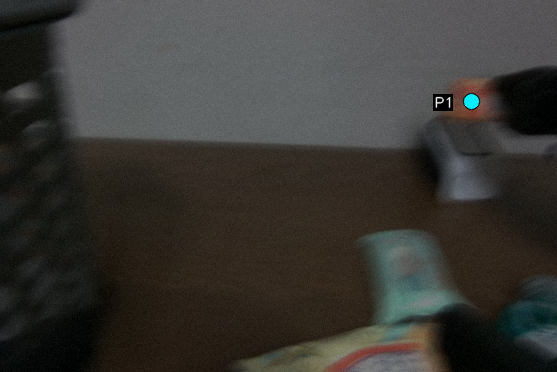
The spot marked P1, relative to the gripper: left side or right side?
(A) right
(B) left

A

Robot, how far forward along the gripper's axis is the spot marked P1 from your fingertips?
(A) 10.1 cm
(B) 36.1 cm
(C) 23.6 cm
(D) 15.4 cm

B

